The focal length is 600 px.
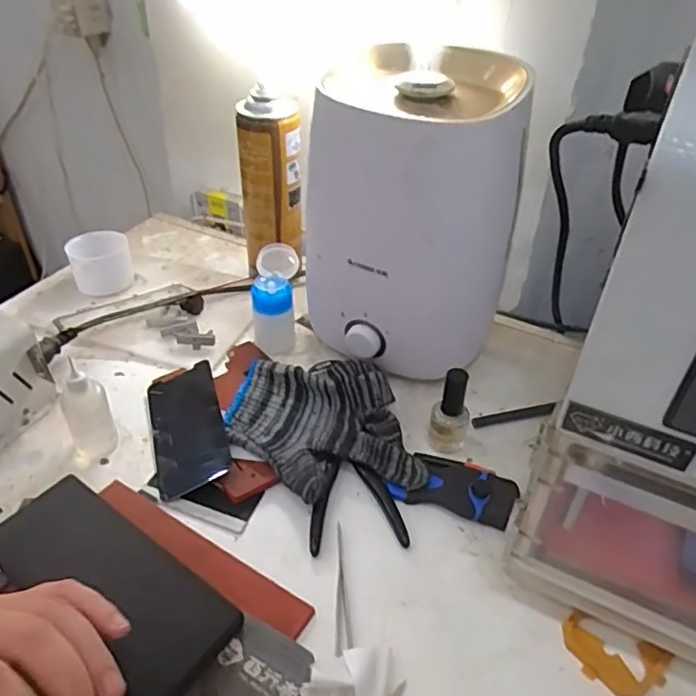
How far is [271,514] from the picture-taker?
1.542ft

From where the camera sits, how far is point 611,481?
34.2 centimetres

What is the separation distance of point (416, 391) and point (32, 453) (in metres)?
0.34

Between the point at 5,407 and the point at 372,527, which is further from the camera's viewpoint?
the point at 5,407

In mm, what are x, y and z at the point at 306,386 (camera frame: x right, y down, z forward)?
(-38, 35, 549)

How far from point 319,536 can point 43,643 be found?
8.32 inches

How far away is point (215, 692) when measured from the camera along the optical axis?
0.36 meters

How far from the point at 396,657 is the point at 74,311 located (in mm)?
495

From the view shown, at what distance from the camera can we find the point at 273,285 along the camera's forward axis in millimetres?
594

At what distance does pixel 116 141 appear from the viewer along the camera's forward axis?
1.13 metres

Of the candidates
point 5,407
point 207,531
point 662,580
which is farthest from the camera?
point 5,407

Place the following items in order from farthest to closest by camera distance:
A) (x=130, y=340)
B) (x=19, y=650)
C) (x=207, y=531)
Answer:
1. (x=130, y=340)
2. (x=207, y=531)
3. (x=19, y=650)

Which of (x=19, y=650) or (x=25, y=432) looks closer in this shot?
(x=19, y=650)

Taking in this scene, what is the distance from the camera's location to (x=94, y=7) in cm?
92.4

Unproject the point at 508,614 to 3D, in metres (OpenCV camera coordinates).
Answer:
(0.110, 0.183, 0.413)

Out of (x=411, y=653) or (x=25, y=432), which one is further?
(x=25, y=432)

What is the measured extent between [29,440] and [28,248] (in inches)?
42.41

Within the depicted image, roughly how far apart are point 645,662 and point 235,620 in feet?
0.87

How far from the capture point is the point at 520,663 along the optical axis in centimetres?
38.9

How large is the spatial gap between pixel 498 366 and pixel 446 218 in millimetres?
201

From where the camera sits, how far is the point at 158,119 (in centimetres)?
101.1

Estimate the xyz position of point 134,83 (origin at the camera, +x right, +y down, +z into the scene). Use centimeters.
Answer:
(-33.5, -41.5, 94.5)

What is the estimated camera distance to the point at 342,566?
17.23 inches
